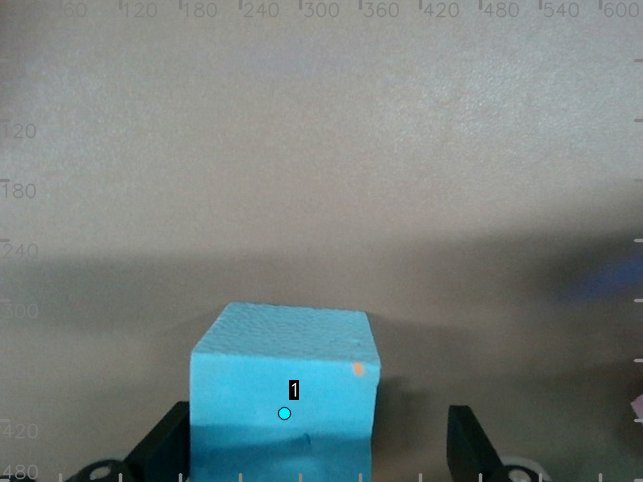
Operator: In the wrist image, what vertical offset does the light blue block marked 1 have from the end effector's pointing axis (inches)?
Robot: up: 0.8
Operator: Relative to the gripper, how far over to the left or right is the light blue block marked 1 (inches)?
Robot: left: 0.4
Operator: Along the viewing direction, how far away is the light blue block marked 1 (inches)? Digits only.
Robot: 5.0
